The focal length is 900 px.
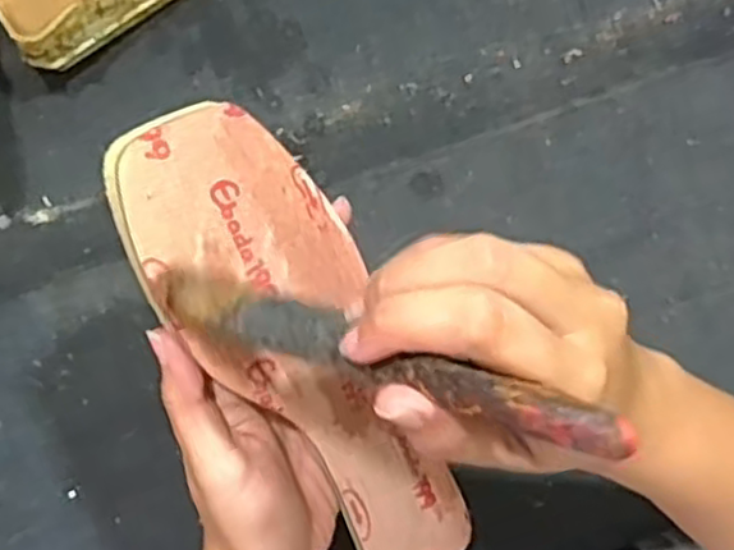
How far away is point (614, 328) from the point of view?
9.66 inches

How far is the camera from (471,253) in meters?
0.227

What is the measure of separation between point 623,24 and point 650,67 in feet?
0.158

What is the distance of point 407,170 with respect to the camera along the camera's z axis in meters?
0.507

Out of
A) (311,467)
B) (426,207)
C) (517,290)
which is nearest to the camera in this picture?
(517,290)

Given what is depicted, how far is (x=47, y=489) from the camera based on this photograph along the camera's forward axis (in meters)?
0.454

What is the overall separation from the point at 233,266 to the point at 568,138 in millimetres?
262

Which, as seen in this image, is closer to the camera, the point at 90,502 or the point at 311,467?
the point at 311,467

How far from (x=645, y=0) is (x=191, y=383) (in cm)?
40.7

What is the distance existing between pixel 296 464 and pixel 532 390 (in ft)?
0.550

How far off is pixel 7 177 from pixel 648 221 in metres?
0.373

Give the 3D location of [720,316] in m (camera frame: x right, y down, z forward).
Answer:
(0.186, 0.022, 0.482)

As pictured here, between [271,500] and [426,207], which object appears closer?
[271,500]

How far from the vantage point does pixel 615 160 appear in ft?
1.653

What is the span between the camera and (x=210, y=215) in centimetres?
31.1

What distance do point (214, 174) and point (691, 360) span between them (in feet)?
0.934

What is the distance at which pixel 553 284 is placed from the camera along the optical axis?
0.776 ft

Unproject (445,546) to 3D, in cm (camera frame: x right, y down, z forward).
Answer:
(3.6, 12.4, 40.6)

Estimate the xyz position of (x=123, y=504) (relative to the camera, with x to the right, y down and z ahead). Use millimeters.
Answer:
(-125, 118, 453)

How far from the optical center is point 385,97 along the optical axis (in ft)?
1.817

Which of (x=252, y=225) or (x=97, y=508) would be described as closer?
(x=252, y=225)

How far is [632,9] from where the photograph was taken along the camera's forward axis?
22.45 inches

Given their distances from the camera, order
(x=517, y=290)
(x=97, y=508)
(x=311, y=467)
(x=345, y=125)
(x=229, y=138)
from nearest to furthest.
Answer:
(x=517, y=290), (x=229, y=138), (x=311, y=467), (x=97, y=508), (x=345, y=125)
